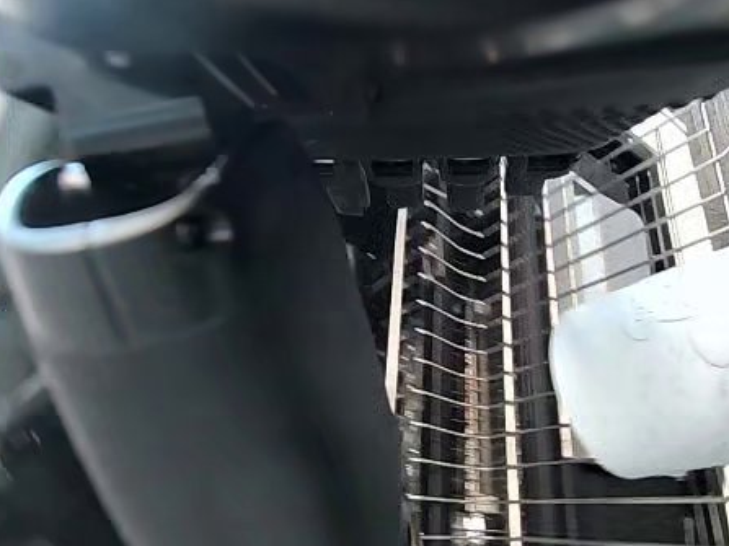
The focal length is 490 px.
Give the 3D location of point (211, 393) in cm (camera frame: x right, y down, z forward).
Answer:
(-1.5, 1.2, 5.0)

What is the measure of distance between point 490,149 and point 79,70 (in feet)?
0.165

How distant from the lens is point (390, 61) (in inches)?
2.04

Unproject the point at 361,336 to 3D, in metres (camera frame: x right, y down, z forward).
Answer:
(-0.001, 0.009, 0.065)

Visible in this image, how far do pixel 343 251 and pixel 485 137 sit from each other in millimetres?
26

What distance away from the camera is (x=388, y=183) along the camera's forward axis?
11.8 cm

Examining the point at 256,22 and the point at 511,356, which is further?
the point at 511,356

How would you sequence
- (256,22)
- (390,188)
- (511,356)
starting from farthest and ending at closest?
(511,356) > (390,188) > (256,22)

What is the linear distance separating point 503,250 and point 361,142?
329mm

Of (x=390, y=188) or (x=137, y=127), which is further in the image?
(x=390, y=188)

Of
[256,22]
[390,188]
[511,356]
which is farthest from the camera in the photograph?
[511,356]

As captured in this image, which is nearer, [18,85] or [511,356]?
[18,85]

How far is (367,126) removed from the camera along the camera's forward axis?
65 mm

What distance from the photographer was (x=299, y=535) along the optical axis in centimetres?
5.8

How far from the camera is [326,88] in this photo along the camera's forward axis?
0.056m

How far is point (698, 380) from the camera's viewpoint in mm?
134

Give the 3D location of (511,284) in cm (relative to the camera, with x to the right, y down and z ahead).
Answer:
(11.3, 1.0, 37.1)

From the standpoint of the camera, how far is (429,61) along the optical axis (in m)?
0.051

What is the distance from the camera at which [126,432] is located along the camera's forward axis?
51mm

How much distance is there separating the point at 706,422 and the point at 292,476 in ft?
0.452

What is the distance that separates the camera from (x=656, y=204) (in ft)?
1.788

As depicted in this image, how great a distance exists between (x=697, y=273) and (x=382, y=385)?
0.415ft

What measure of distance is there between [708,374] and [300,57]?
0.474 ft
